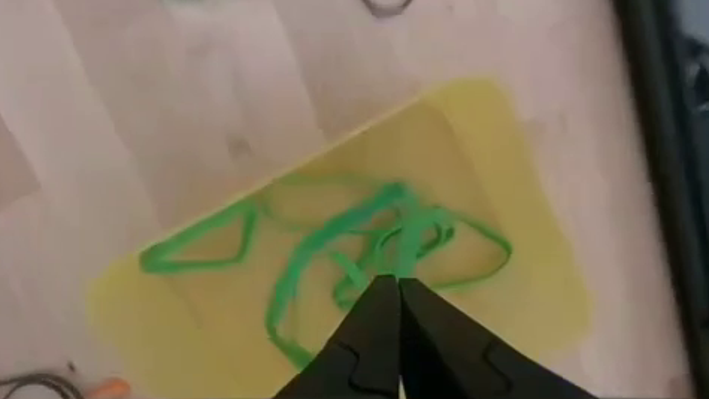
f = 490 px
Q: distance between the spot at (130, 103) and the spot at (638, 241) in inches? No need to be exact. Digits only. 11
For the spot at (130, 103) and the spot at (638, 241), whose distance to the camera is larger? spot at (638, 241)
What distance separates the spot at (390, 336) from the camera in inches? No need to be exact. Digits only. 3
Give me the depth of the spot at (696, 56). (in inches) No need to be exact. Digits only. 9
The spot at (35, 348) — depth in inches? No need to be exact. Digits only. 10
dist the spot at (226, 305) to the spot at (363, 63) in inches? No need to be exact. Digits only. 6
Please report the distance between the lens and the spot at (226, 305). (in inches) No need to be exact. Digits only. 10
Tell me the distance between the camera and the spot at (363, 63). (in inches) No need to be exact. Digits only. 9
